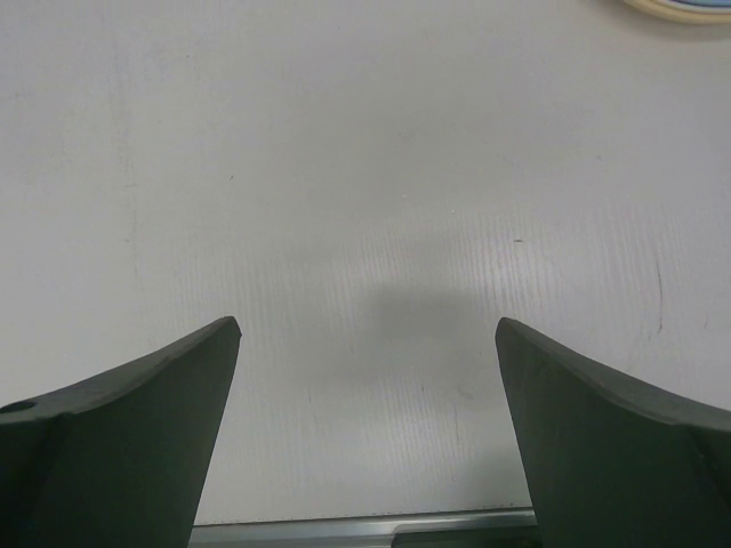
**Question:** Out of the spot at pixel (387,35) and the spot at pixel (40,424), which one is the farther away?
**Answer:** The spot at pixel (387,35).

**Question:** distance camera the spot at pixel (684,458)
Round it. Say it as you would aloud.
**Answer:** Six centimetres.

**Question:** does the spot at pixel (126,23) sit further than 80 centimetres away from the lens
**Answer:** No.

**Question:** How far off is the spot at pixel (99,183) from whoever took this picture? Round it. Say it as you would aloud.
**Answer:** Thirty-five centimetres.

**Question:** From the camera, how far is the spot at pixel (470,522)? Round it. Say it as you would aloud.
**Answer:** Thirty-one centimetres.

